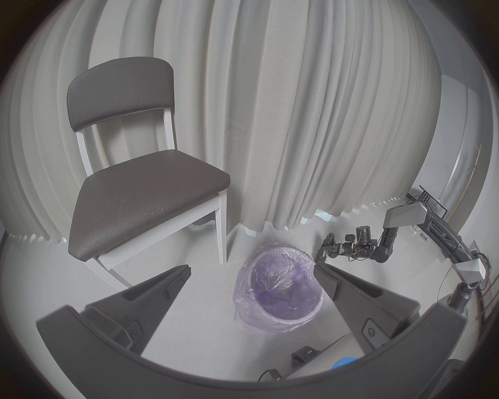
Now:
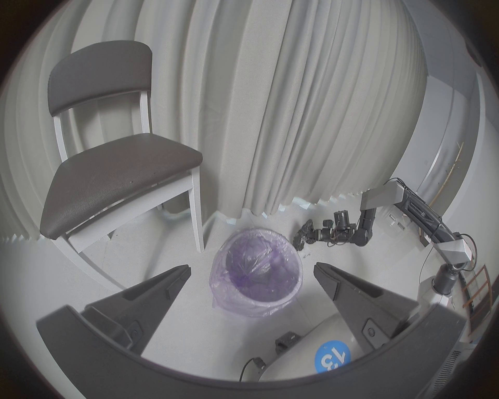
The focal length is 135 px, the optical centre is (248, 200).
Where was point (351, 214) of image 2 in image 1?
[373, 230]
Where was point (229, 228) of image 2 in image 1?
[251, 242]
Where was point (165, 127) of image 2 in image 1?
[189, 142]
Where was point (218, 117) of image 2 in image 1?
[242, 134]
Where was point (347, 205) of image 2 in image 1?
[370, 219]
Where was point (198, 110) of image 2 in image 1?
[224, 129]
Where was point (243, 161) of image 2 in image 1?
[267, 177]
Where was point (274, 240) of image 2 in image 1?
[297, 258]
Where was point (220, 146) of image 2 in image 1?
[244, 163]
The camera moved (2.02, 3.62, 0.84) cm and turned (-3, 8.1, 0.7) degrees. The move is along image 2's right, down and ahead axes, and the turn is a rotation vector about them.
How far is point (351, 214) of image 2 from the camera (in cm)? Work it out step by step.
Same point in image 1: (373, 230)
Lens distortion: too large to triangulate
Depth ≈ 108.4 cm
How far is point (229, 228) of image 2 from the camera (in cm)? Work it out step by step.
Same point in image 1: (251, 242)
Lens distortion: small
Without the rotation = (251, 242) rotated by (3, -8.1, -0.7) degrees = (232, 235)
Shift in y = 235 − 228 = 7 px, too small to triangulate
Depth ≈ 71.4 cm
